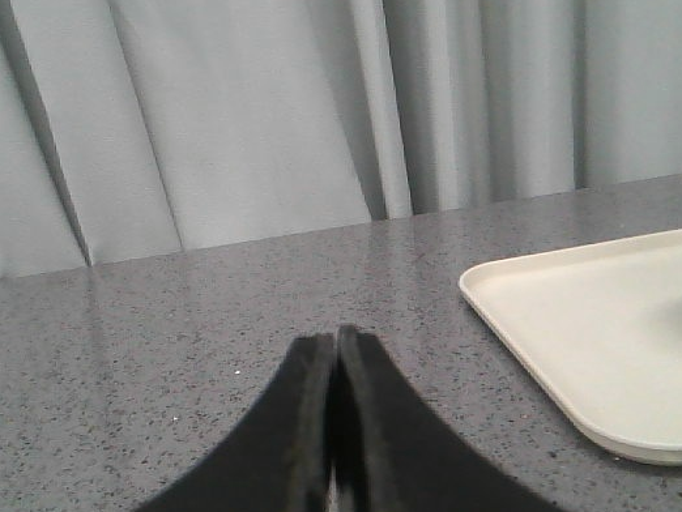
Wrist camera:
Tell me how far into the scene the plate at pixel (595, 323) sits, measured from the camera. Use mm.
370 millimetres.
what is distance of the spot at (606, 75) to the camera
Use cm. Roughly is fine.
66 centimetres.
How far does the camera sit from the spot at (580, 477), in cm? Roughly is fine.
26 centimetres.
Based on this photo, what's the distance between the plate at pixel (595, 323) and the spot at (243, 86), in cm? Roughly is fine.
38 centimetres.
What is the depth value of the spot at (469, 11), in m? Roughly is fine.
0.62 metres.
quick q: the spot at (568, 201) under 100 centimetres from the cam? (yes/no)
Yes.
